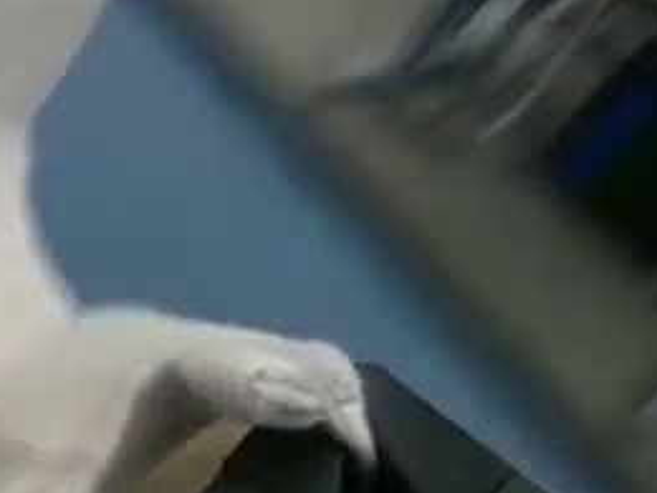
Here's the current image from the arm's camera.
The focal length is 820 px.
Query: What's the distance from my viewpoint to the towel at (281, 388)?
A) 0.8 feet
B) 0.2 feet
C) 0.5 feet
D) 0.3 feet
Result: D
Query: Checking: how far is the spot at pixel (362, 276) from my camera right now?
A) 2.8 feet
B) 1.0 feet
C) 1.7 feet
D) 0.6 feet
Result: C
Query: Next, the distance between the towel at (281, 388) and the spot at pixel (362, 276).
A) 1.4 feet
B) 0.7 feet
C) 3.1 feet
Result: A
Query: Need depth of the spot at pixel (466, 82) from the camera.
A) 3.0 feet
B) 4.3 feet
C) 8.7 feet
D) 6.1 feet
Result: C
